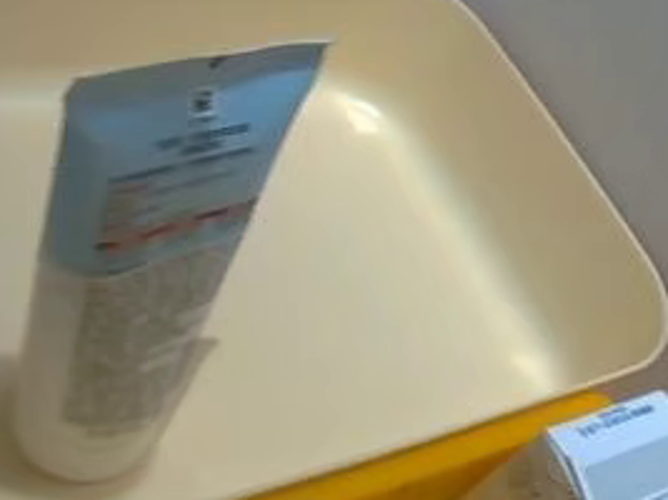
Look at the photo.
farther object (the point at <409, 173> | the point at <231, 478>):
the point at <409, 173>
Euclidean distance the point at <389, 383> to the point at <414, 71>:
178 millimeters
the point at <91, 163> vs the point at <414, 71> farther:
the point at <414, 71>
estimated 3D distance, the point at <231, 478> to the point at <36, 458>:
69 millimeters
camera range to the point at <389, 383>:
429 millimeters
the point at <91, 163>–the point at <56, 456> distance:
133 millimeters
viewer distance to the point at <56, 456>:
336 millimeters
